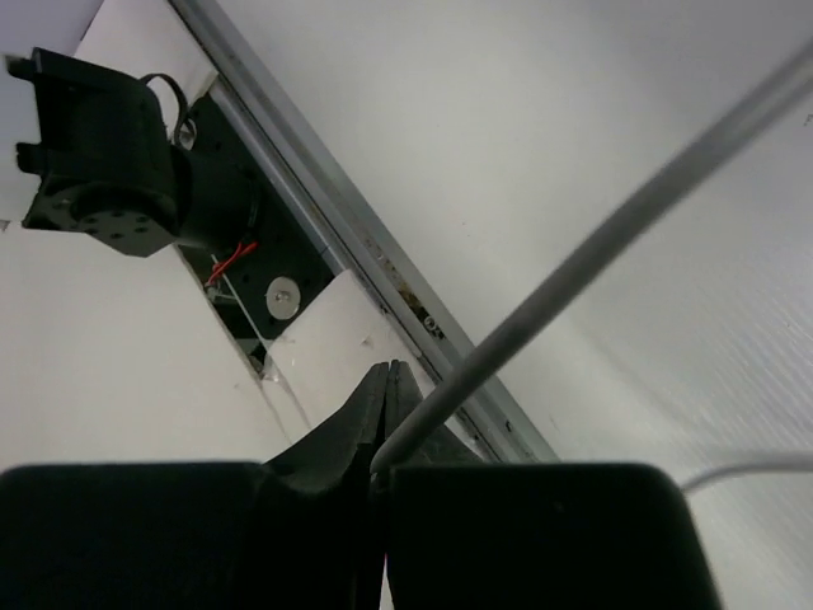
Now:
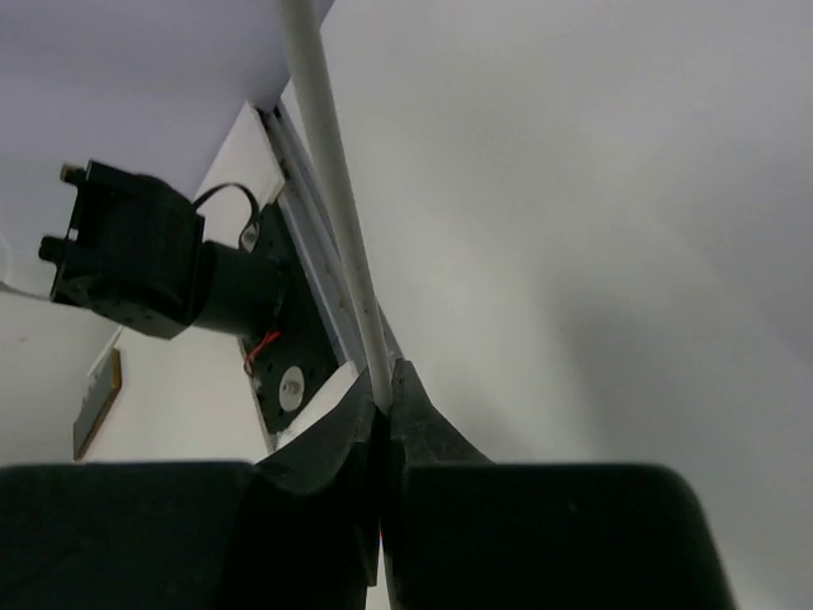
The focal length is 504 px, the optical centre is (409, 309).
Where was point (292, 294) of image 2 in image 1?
[262, 206]
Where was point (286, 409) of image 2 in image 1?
[278, 318]
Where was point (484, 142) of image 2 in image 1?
[487, 66]
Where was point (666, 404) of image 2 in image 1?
[666, 295]
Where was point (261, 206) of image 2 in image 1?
[190, 100]
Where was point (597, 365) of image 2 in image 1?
[611, 269]
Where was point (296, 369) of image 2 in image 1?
[286, 279]
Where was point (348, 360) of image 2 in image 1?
[345, 269]
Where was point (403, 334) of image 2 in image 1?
[412, 246]
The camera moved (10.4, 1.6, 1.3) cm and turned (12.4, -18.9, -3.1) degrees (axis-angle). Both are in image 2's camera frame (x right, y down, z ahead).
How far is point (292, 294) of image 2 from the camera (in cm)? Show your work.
In image 1: (262, 206)
Lens distortion: small
Without the rotation = (262, 206) rotated by (-12.4, 18.9, 3.1) degrees = (436, 316)
Disparity in x = 436 − 292 = 144 px
Pixels from centre = 436 − 409 = 27 px
Depth = (focal length × move right − pixels from centre × move ahead) ÷ disparity = (504 × 10.4 − 27 × 1.3) ÷ 144 = (5241.6 − 35.1) ÷ 144 = 5206.5 ÷ 144 = 36.2 cm
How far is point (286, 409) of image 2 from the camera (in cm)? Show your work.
In image 1: (278, 318)
Lens distortion: small
Without the rotation = (278, 318) rotated by (-12.4, 18.9, 3.1) degrees = (443, 426)
Disparity in x = 443 − 286 = 157 px
Pixels from centre = 443 − 409 = 34 px
Depth = (focal length × move right − pixels from centre × move ahead) ÷ disparity = (504 × 10.4 − 34 × 1.3) ÷ 157 = (5241.6 − 44.2) ÷ 157 = 5197.4 ÷ 157 = 33.1 cm
